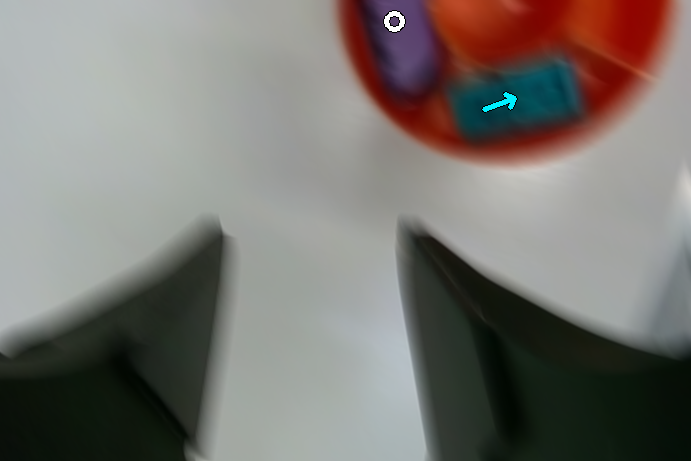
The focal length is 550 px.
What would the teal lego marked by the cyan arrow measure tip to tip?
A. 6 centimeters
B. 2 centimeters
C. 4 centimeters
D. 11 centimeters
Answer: A
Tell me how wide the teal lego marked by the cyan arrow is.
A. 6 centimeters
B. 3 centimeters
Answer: B
